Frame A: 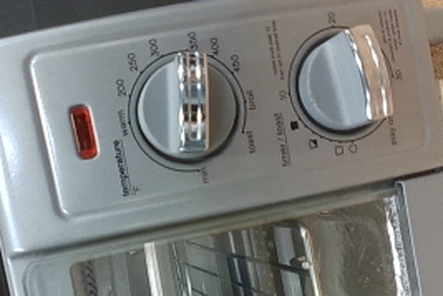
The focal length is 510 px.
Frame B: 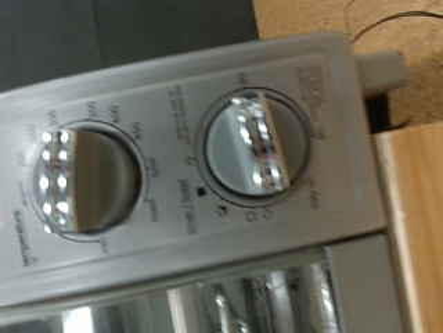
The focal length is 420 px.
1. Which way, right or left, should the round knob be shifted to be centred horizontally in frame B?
Right.
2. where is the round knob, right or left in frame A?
Right.
